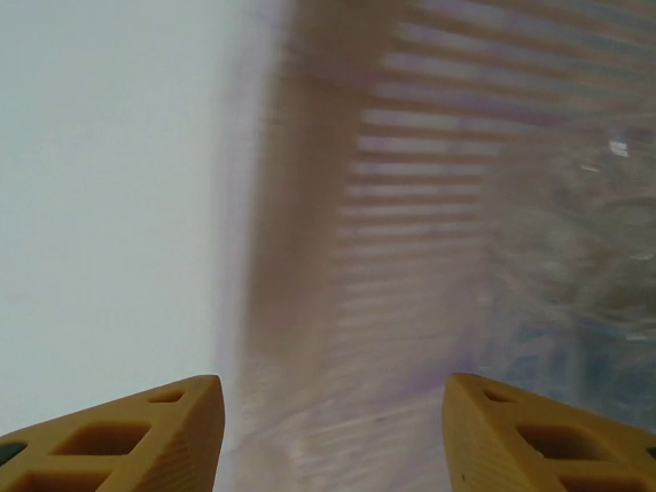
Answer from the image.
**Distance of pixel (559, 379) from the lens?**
Around 0.147 metres.

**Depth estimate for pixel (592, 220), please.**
Around 0.134 metres.

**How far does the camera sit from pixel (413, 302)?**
Around 0.127 metres.

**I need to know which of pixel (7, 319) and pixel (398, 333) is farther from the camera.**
Pixel (7, 319).

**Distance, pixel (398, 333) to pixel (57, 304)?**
Around 0.212 metres.

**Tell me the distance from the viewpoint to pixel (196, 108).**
Around 0.222 metres.

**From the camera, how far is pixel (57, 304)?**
Around 0.253 metres.

